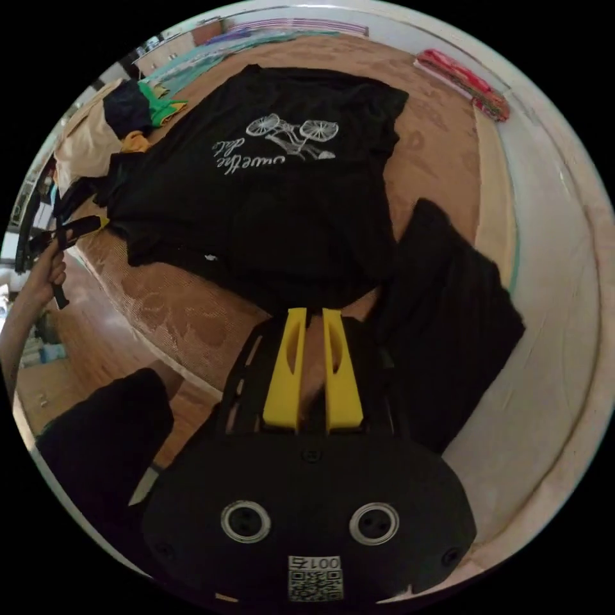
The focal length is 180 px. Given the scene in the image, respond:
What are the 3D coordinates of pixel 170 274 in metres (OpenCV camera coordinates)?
(-0.321, -0.093, 0.342)

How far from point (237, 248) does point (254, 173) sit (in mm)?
191

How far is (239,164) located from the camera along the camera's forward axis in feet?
1.09

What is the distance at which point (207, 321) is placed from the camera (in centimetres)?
34.5

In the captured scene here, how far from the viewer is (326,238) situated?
1.098 ft

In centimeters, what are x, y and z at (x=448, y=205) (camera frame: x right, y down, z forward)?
(35.6, -28.3, 33.9)

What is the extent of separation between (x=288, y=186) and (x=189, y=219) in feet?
0.80

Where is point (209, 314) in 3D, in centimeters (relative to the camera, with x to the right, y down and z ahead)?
(-21.0, -0.2, 34.6)

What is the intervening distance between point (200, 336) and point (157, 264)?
22.0 cm

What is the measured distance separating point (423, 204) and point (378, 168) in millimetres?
136

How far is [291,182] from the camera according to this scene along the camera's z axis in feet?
1.11

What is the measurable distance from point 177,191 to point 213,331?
0.39 meters

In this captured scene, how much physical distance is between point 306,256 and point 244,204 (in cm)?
18.7

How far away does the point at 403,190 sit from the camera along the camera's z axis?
33.7cm

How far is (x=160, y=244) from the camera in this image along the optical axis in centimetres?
34.1

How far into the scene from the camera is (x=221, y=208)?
34.1 cm

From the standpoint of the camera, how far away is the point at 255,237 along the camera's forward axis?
0.34m

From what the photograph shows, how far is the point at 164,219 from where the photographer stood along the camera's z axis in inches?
13.27
